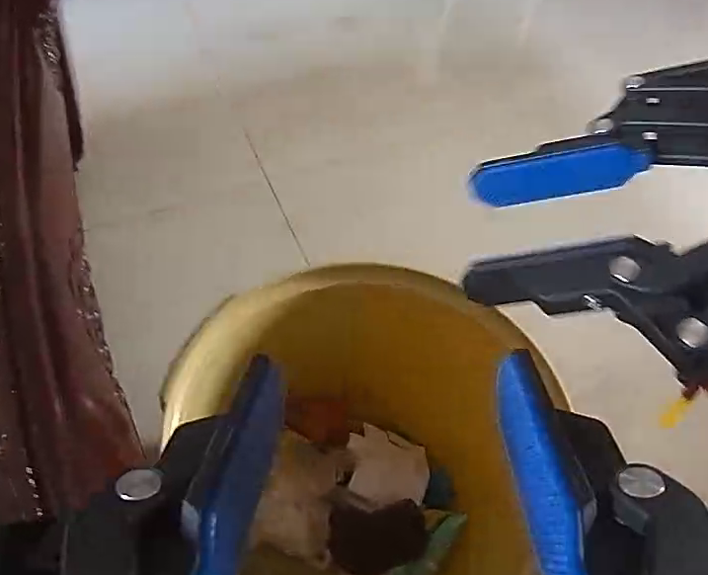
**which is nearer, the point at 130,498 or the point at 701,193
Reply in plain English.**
the point at 130,498

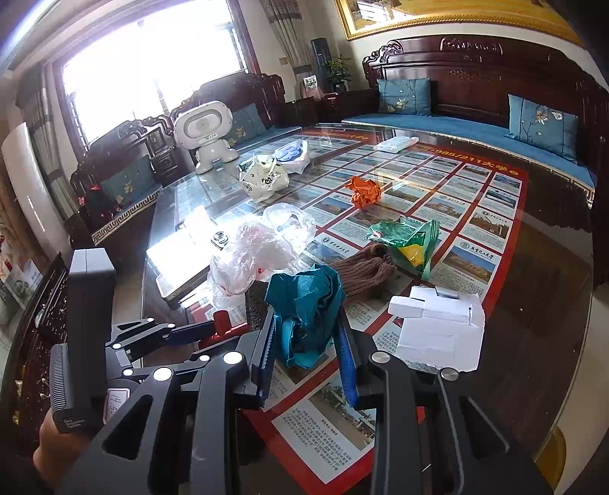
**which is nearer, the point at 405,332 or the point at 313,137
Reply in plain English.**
the point at 405,332

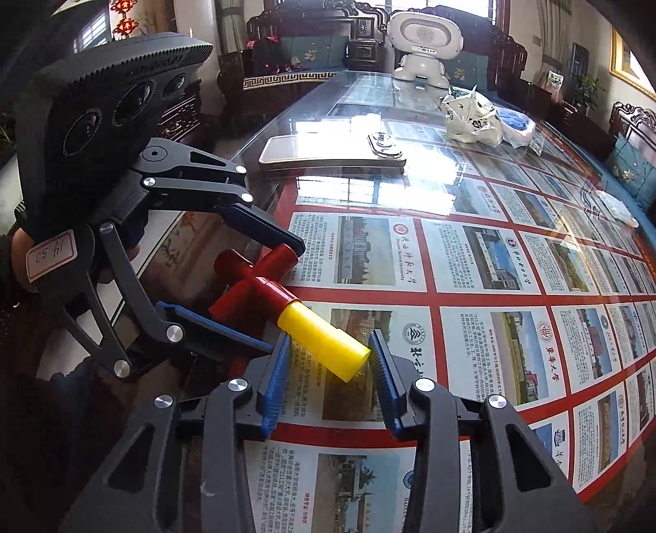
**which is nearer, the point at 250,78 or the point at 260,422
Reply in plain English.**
the point at 260,422

